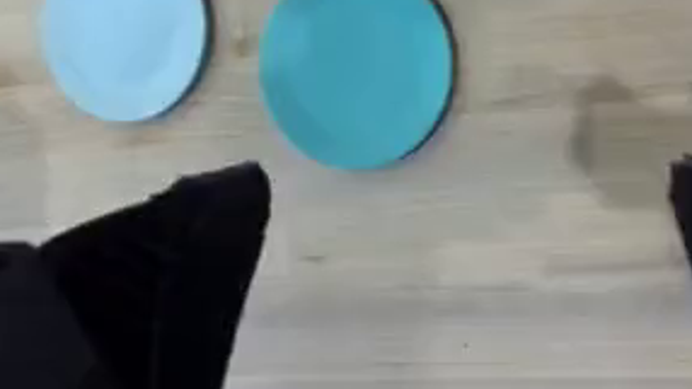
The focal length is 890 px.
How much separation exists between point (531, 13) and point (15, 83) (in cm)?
33.7

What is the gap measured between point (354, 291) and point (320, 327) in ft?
0.103

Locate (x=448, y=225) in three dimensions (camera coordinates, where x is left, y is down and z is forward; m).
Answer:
(-0.057, 0.017, 0.487)

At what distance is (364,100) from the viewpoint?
0.491 meters

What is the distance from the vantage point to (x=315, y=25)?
0.497 meters

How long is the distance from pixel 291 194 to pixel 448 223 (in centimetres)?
9.6

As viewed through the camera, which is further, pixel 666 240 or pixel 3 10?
pixel 3 10

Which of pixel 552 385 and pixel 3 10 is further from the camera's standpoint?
pixel 3 10

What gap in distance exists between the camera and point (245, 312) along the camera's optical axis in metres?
0.546

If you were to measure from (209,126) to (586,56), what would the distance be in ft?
0.748

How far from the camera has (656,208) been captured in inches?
17.32

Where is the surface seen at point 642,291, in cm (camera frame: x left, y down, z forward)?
(-15.4, 5.1, 44.9)

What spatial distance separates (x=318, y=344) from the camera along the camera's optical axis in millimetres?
529

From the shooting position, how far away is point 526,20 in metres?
0.454

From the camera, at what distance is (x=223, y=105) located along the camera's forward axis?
0.534m

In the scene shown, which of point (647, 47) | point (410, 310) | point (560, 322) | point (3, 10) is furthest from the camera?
point (3, 10)

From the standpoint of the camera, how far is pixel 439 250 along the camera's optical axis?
1.612ft

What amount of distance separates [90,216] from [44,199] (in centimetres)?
3.5

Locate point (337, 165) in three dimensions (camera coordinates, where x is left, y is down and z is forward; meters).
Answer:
(0.004, -0.017, 0.502)

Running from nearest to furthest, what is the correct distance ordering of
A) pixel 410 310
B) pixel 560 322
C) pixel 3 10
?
1. pixel 560 322
2. pixel 410 310
3. pixel 3 10

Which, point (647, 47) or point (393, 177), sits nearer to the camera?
point (647, 47)

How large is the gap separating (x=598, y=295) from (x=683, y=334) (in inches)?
1.84

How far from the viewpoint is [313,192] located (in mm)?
518
